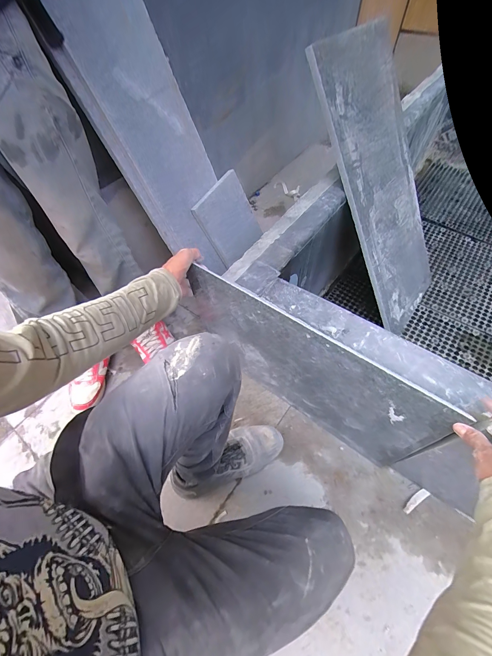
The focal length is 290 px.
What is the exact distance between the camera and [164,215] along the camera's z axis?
2.379 ft

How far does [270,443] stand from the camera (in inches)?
28.60

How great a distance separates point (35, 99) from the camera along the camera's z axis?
444mm

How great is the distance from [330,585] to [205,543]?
7.82 inches

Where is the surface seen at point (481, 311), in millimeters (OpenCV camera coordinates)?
(973, -70, 1217)

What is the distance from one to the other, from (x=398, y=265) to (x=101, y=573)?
1.139 meters

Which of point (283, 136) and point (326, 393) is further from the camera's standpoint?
point (283, 136)

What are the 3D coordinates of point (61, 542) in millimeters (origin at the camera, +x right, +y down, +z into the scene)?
(-178, 206, 283)

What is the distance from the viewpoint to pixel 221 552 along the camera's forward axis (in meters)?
0.421

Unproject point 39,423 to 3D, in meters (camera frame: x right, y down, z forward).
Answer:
(-0.613, 0.283, 0.874)

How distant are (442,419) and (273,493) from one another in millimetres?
456

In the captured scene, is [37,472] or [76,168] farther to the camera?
[76,168]

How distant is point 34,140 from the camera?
476mm

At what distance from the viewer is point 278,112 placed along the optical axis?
1.193 metres

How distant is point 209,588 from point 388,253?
3.302 feet

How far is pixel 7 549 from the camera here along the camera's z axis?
0.749ft

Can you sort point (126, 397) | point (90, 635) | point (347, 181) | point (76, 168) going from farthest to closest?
point (347, 181) > point (76, 168) > point (126, 397) > point (90, 635)

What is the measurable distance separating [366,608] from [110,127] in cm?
108.8

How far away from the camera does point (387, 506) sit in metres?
0.708

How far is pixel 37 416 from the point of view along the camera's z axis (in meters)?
0.881

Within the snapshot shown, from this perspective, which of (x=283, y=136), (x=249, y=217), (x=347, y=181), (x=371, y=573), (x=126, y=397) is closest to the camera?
(x=126, y=397)

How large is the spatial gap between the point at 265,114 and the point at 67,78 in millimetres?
807

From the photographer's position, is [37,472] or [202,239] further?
[202,239]
